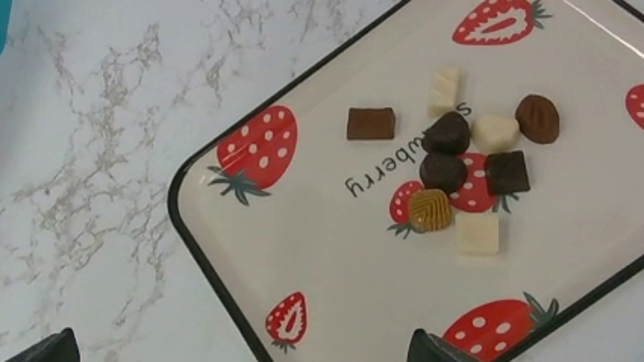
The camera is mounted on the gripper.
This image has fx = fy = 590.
Of the two sideways gaps around the chocolate at pixel x=447, y=137, is the gap to the left border the smaller one? no
Would the chocolate at pixel x=447, y=137 mostly fit inside a crop of the image's right half? yes
